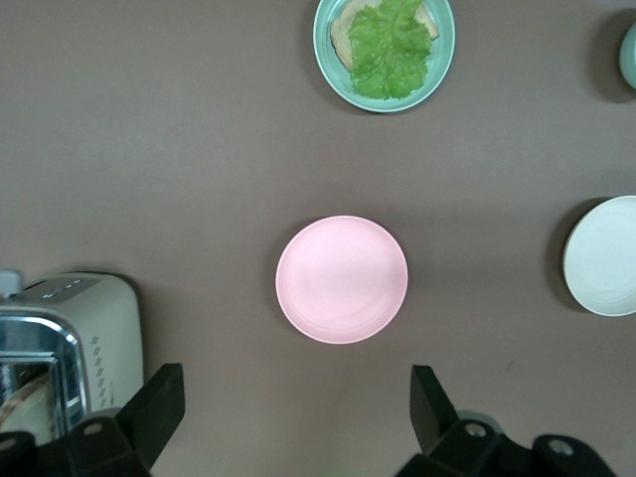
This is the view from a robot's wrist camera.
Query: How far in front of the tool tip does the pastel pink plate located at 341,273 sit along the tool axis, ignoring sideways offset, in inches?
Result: 17.0 in
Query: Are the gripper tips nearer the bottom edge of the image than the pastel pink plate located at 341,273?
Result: yes
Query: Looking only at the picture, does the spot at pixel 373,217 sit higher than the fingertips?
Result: yes
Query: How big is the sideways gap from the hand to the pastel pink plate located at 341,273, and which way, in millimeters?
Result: right 41 mm
